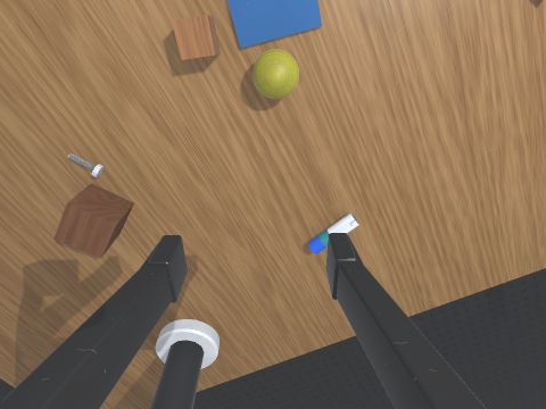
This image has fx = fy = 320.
[request] Range to the ball @ (275, 74)? In m, please. Answer in JSON.
[reply] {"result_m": 0.275}
[request] What is the depth value of the bolt @ (88, 165)? In m, please. Answer in JSON.
[reply] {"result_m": 0.347}
[request] farther from camera: the block @ (196, 36) than the spot at (308, 345)? Answer in JSON.
[reply] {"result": false}
